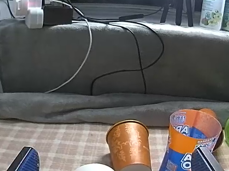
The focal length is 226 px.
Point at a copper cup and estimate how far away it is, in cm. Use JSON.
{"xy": [131, 150], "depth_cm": 31.5}
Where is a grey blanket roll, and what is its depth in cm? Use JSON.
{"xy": [148, 107], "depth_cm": 46.5}
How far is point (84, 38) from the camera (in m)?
0.458
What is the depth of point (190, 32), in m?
0.455
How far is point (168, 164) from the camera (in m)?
0.272
